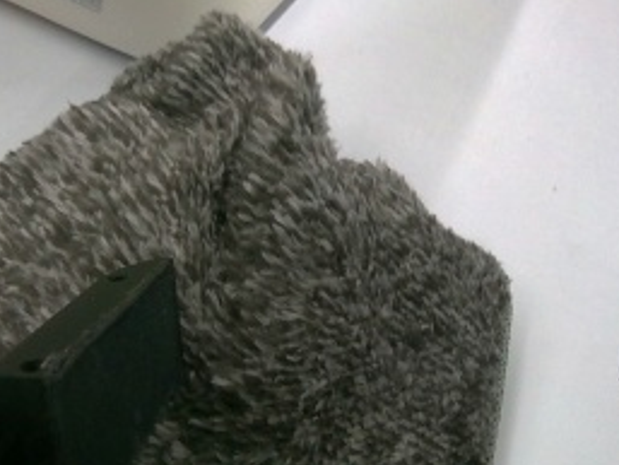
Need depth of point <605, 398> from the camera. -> 15.5 centimetres.
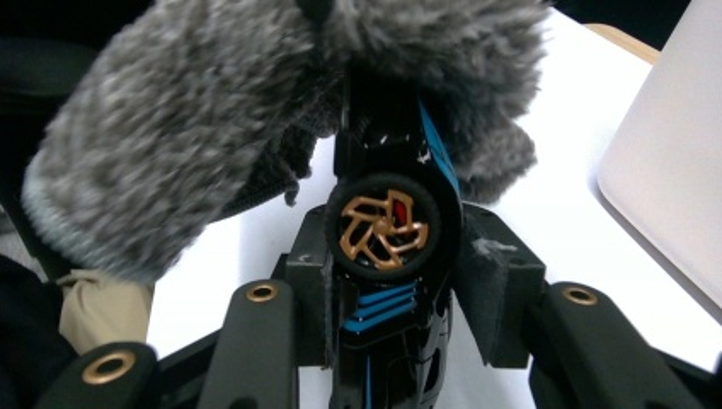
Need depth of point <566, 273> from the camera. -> 21.7 centimetres.
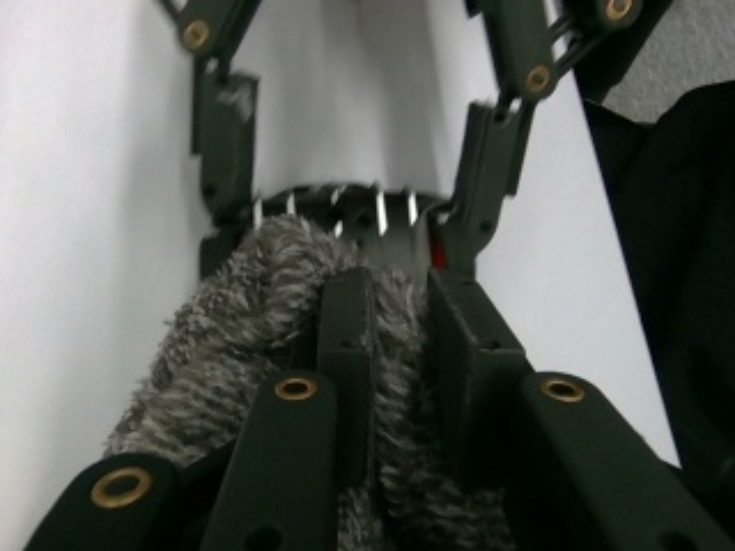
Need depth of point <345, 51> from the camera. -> 18.3 centimetres.
